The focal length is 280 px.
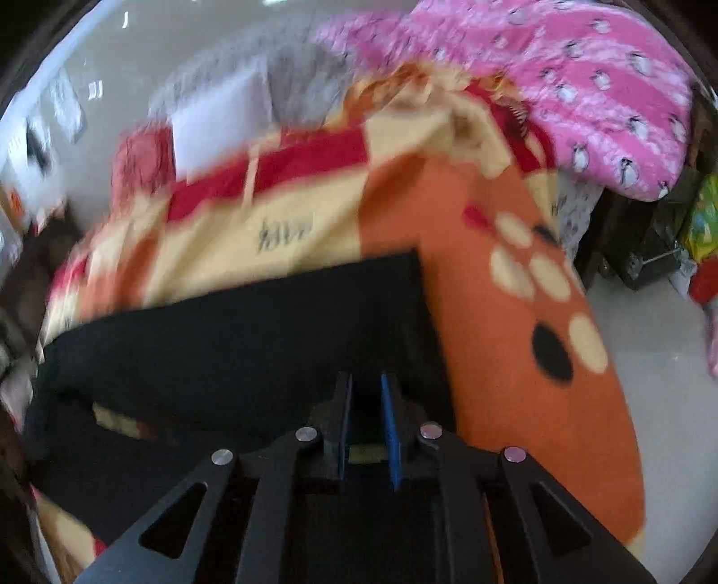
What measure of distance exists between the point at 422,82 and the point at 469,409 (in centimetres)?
59.8

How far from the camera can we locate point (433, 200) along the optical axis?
0.194m

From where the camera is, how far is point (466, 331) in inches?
5.10

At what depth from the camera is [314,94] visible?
674 millimetres

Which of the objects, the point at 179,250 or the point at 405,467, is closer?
the point at 405,467

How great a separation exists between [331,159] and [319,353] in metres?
0.209

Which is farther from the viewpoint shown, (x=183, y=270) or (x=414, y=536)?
(x=183, y=270)

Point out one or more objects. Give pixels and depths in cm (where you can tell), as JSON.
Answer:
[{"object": "pants", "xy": [251, 332], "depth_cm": 14.9}, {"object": "pink patterned quilt", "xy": [561, 77]}]

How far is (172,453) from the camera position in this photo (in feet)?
0.401

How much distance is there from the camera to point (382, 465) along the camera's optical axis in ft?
0.350

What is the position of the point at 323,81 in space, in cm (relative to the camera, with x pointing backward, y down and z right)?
(-65.7, -73.1, -13.0)

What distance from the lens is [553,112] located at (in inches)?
13.28

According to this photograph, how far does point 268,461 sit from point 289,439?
1.2cm

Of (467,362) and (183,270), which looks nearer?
(467,362)

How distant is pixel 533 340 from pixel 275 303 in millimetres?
141

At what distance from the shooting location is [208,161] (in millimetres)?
634

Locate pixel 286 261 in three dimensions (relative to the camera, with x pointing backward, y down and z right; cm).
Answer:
(-20.4, -3.6, -6.0)

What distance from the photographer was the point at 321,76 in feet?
2.122
